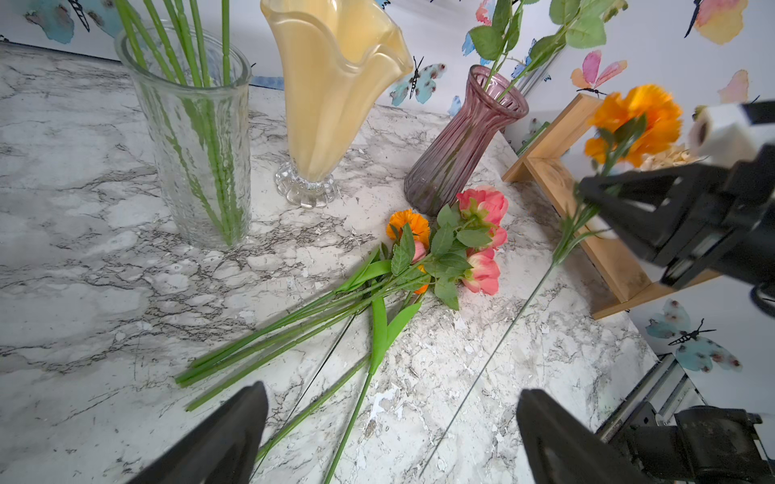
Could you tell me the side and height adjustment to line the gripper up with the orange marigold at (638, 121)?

20.0 cm to the right, then 7.4 cm up.

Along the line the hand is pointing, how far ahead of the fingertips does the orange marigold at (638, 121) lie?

17.7 cm.

